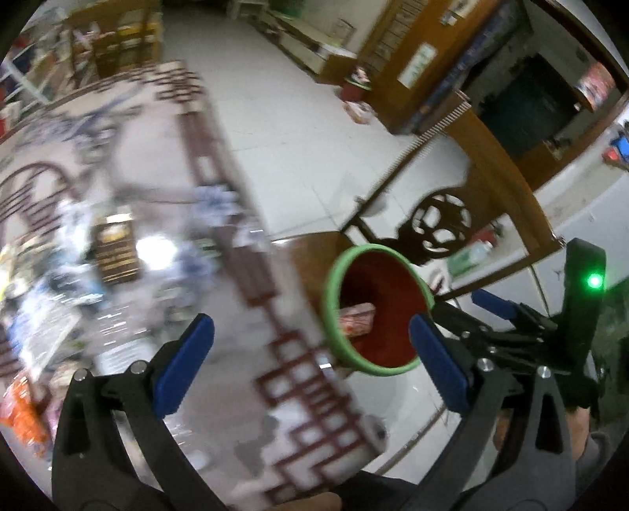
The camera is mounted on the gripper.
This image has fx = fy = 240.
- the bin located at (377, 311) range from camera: 0.563 m
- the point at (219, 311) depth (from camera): 0.240 m
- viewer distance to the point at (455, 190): 0.484 m
